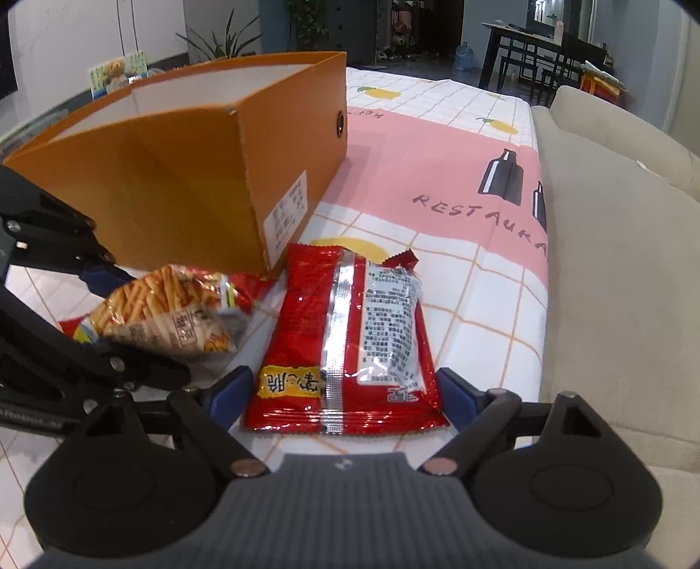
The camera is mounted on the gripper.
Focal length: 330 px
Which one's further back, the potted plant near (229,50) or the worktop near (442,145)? The potted plant
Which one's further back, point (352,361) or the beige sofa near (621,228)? The beige sofa near (621,228)
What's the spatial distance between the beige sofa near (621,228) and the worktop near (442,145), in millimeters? 242 mm
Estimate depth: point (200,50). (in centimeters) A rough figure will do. 153 cm
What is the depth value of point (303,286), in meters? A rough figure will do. 0.15 m
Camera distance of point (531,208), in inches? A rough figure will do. 10 in
